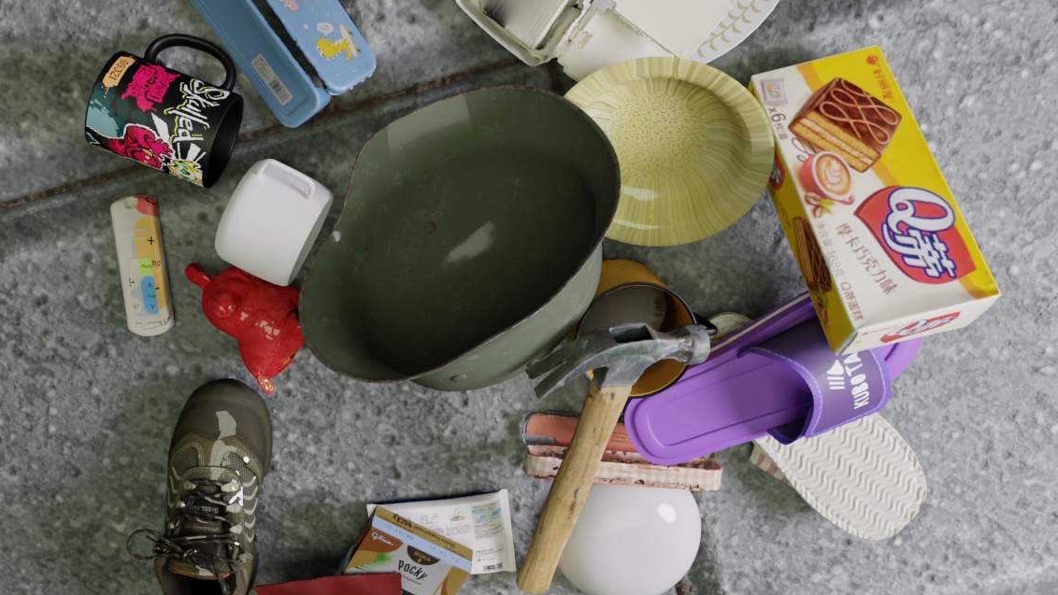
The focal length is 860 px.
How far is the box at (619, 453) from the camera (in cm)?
79.3
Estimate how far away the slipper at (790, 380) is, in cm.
71.0
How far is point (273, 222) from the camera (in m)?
0.673
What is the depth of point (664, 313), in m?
0.695
